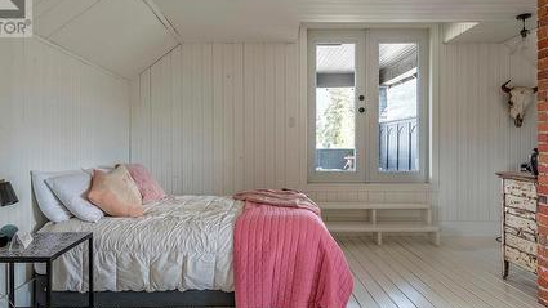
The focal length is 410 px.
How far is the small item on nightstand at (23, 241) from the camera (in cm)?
223.8
